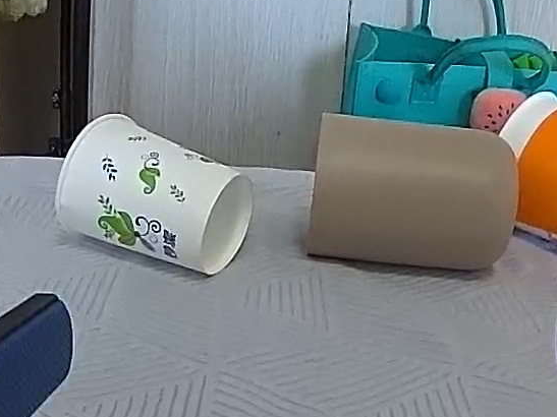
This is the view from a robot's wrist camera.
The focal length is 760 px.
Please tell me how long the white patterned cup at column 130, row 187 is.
3.9 inches
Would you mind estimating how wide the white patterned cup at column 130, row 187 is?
2.2 inches
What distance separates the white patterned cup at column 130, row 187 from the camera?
13.9 inches
